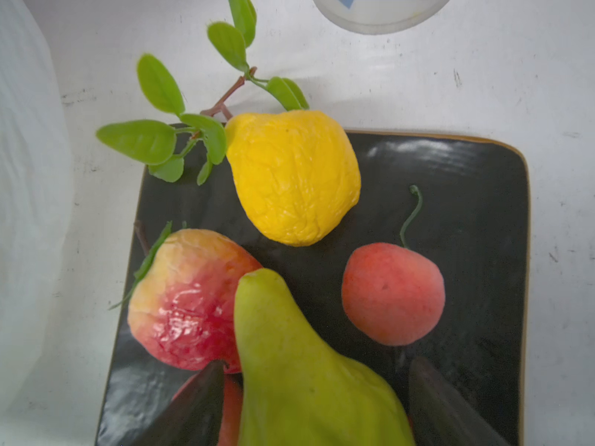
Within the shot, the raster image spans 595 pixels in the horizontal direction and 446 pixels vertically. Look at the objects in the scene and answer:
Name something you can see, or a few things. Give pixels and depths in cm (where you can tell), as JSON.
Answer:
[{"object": "tray", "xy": [470, 194], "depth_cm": 12.4}, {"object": "pear", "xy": [295, 394]}]

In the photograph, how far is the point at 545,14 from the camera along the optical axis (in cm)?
15.0

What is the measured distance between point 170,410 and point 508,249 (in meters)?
0.147

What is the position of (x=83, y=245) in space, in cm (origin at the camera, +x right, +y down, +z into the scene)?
(-14.9, 1.5, 17.2)

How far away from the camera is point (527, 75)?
0.476 feet

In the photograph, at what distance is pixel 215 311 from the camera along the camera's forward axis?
0.335 feet

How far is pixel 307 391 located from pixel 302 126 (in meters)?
0.086

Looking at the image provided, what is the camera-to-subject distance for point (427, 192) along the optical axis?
0.128 m

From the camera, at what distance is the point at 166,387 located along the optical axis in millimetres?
132

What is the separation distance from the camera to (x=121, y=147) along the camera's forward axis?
10.8cm

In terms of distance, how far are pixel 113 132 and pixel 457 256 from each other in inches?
6.44

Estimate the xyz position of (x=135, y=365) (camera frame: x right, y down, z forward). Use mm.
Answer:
(-90, 74, 137)

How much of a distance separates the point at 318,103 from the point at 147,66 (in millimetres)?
99

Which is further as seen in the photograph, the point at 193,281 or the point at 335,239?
the point at 335,239

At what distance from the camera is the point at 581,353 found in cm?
11.8

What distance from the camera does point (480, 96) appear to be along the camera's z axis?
147 millimetres

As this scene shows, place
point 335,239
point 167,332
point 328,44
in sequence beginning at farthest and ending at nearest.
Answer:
1. point 328,44
2. point 335,239
3. point 167,332

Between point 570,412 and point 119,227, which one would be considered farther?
point 119,227
